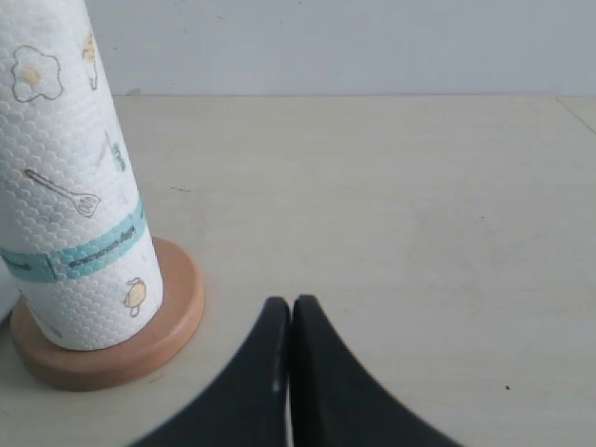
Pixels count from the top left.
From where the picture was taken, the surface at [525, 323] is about 0.335 m away.
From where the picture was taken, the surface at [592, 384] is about 0.297 m away.
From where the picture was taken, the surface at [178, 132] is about 0.572 m away.
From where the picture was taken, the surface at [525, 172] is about 0.491 m away.
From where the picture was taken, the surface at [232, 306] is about 0.348 m away.
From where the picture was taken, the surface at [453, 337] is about 0.326 m away.
